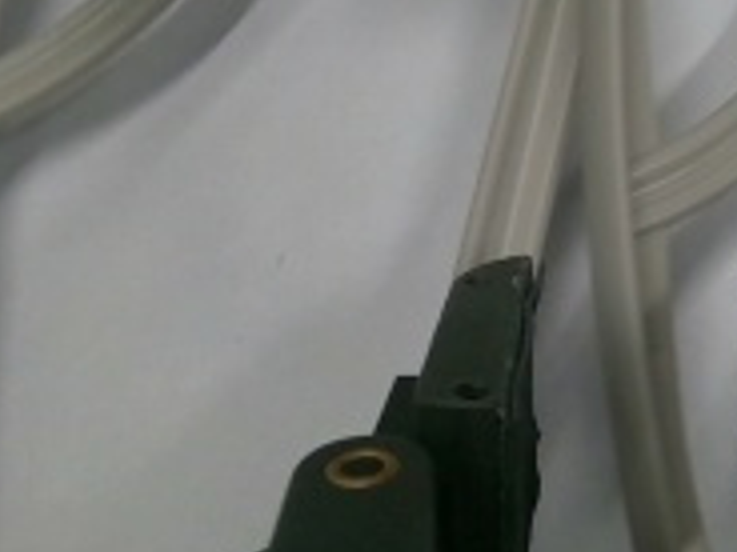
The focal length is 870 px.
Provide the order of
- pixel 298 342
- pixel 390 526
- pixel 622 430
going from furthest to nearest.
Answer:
pixel 298 342 > pixel 622 430 > pixel 390 526

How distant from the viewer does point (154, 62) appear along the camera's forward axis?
5.87 inches

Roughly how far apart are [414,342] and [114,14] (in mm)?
69

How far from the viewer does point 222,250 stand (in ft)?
0.458

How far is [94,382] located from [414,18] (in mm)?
74

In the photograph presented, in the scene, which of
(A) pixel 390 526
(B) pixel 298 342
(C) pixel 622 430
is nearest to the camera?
(A) pixel 390 526

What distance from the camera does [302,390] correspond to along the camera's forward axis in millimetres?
131

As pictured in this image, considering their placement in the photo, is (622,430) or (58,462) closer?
(622,430)

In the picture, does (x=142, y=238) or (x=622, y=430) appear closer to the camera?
(x=622, y=430)

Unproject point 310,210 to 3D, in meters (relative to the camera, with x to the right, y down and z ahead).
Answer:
(-0.008, -0.010, 0.138)

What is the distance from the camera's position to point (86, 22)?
0.474 feet

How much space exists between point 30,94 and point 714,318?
107 millimetres

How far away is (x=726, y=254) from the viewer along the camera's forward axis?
0.122 m

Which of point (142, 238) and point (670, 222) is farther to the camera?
point (142, 238)

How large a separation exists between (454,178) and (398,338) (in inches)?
1.03

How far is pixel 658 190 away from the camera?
0.101m

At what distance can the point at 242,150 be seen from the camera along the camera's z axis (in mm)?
143

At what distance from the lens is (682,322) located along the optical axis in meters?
0.120

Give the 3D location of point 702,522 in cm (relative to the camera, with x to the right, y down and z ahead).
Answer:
(4.2, 3.1, 10.3)

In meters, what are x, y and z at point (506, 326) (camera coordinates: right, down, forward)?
(0.014, 0.005, 0.085)

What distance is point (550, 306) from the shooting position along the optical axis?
118 mm

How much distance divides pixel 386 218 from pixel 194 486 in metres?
0.048

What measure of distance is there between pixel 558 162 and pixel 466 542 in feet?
0.171
